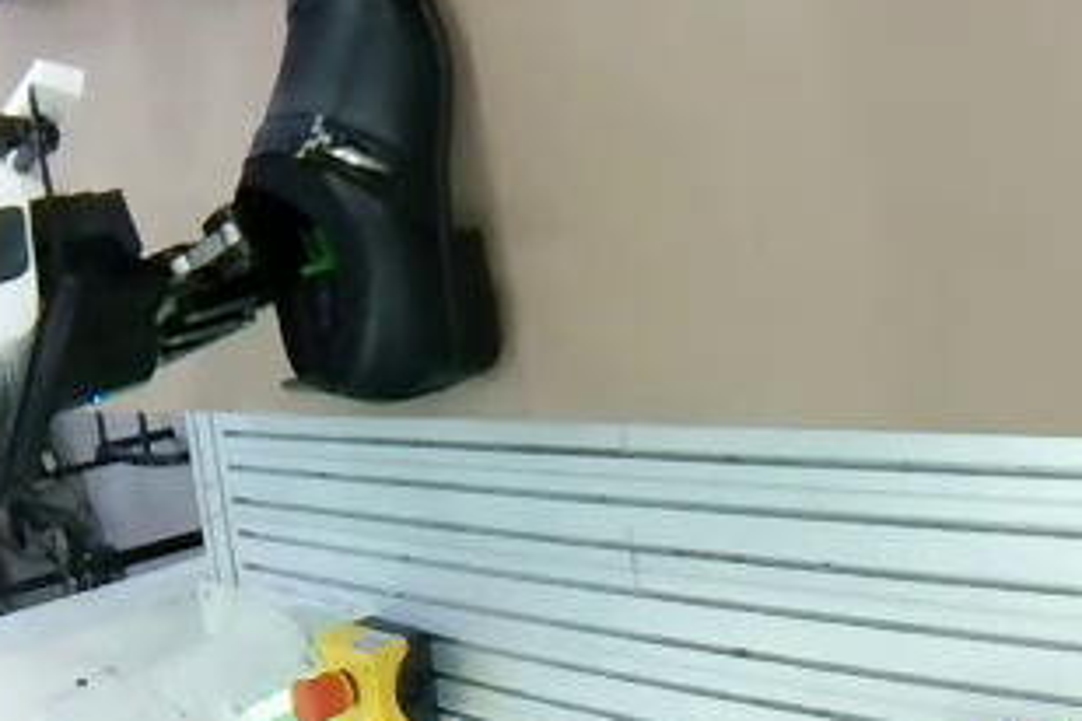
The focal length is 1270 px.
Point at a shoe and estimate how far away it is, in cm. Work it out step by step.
Position in the image: (379, 292)
Edges: (245, 163), (448, 125)
Apparent size = √((448 - 245)² + (163 - 125)²) = 207 px
Physical size ≈ 10.1 cm
Distance from the camera = focal length · physical size / apparent size = 1270 · 10.1 / 207 = 62.0 cm
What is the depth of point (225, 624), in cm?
106.7
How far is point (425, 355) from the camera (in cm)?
59.9
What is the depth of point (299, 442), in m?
1.011
